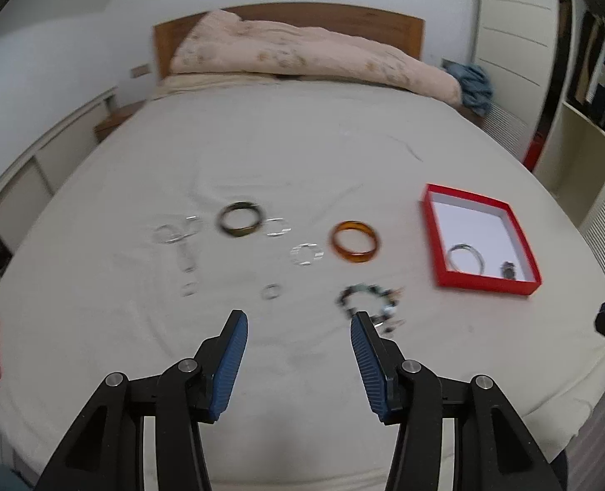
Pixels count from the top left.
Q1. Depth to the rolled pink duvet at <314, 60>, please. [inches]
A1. 41.2 in

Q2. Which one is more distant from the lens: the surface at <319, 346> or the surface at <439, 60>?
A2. The surface at <439, 60>

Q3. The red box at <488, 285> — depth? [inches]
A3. 11.8 in

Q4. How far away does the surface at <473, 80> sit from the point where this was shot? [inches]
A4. 47.2 in

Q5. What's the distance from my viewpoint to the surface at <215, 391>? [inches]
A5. 2.6 in

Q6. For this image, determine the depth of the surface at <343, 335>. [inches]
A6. 11.1 in

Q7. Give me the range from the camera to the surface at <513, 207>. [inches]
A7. 18.5 in

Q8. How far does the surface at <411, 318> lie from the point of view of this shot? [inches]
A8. 11.6 in

